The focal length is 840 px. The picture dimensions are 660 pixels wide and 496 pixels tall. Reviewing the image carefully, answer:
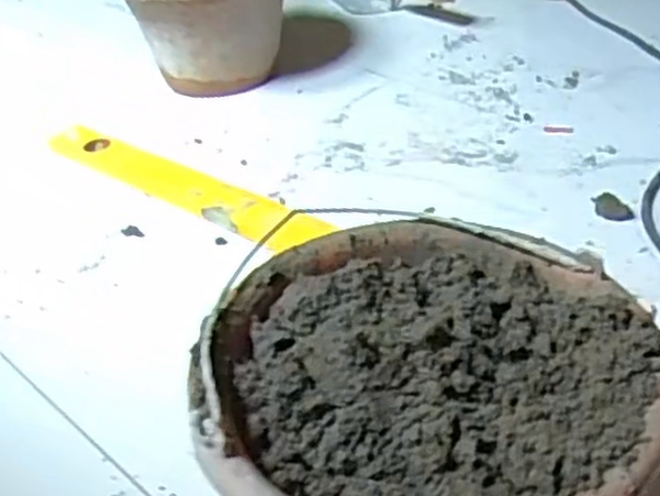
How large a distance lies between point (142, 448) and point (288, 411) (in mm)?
241

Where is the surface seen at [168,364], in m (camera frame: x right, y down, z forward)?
(-0.138, 0.100, 0.729)

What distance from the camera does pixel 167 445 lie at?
2.123 ft

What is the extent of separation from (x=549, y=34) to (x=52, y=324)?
0.819 m

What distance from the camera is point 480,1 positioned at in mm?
1349

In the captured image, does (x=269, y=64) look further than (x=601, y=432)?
Yes

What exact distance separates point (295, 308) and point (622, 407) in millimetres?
189

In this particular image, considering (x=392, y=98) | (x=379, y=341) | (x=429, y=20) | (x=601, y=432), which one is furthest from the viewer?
(x=429, y=20)

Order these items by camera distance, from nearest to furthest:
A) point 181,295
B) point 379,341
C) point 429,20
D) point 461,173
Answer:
point 379,341 < point 181,295 < point 461,173 < point 429,20

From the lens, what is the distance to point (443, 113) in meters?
1.037

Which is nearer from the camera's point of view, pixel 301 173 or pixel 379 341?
pixel 379 341

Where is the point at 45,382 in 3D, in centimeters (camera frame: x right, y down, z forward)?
(-24.1, 11.4, 72.4)

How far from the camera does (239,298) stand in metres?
0.514

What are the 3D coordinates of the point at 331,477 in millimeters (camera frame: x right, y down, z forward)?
(1, 116, 428)

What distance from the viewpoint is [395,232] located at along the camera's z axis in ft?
1.823

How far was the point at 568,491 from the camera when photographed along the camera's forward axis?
0.384 metres

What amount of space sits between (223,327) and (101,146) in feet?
2.005

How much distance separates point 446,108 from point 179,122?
34.1 cm

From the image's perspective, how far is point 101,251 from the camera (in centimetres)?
86.8

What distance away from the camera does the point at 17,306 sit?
0.812 metres

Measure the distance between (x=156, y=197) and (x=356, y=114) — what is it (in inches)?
10.83

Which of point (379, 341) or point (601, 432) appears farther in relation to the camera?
point (379, 341)

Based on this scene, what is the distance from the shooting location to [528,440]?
0.413m
